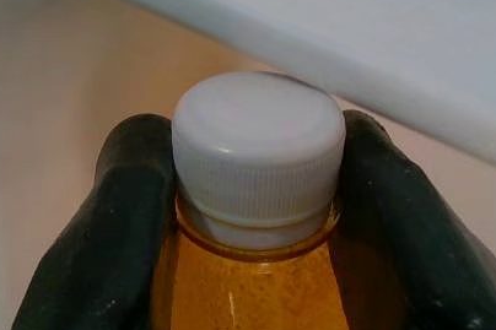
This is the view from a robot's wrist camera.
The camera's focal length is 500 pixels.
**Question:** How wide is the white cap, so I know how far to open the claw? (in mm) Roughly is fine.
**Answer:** 25 mm.

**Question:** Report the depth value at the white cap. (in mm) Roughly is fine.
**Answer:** 72 mm.

